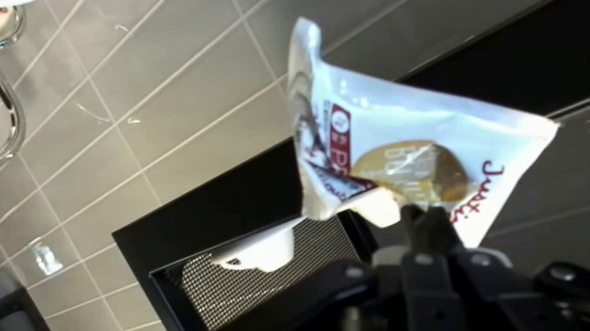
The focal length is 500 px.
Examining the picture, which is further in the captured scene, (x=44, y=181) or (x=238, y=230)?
(x=44, y=181)

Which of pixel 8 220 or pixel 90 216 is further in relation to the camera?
pixel 8 220

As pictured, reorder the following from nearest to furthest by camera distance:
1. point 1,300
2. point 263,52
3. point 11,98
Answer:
point 263,52 < point 11,98 < point 1,300

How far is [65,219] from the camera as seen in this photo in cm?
125.5

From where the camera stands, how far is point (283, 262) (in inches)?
19.57

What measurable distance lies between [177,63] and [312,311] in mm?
787

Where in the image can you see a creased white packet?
(392,135)

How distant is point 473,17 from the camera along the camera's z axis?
54.3 centimetres

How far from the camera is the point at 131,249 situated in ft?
1.55

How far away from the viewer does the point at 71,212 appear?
1223 mm

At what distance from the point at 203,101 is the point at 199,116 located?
30mm

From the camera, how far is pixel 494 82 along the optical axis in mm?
234

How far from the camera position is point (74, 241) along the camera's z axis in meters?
1.27

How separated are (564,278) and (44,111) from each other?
119.4 centimetres

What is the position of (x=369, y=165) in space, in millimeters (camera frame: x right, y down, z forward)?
(23, 0, 151)

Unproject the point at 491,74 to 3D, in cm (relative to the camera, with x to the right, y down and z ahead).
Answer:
(9.5, -4.4, 23.5)

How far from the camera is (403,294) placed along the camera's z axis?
108 mm

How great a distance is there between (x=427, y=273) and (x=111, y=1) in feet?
2.93
